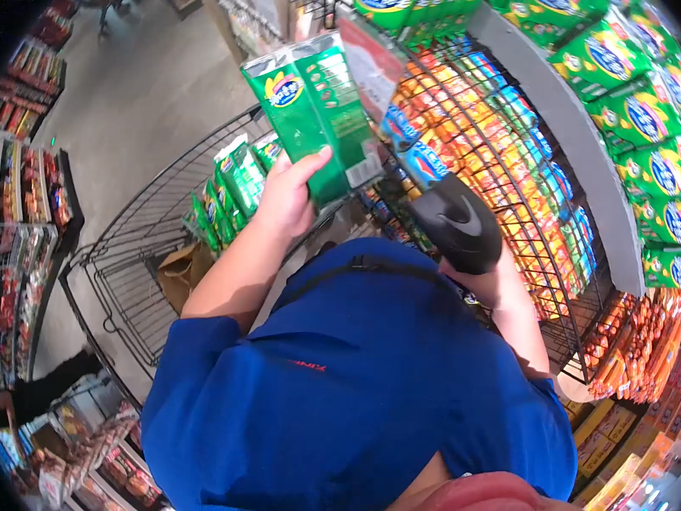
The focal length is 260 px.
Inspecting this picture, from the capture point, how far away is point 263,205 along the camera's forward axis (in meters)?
0.279

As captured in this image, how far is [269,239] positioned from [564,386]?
677mm

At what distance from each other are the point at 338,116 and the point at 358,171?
74 millimetres

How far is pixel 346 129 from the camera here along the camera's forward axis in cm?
26.3

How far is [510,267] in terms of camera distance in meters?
0.267

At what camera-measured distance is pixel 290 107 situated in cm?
23.1

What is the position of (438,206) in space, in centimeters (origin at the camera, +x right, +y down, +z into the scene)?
(9.1, -4.6, 22.9)

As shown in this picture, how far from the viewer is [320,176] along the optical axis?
290 mm

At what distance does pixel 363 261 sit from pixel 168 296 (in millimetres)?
663

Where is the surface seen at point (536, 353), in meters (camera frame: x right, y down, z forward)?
(0.274, 0.134, 0.272)

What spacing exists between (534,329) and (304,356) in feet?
0.996

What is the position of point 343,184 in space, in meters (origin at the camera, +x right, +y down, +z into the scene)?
(0.003, -0.085, 0.306)

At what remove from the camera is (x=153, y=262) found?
682 millimetres

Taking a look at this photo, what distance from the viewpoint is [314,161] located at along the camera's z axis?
26.0 centimetres

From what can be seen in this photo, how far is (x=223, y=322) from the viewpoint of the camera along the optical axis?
25.4 cm

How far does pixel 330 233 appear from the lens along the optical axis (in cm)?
136.1
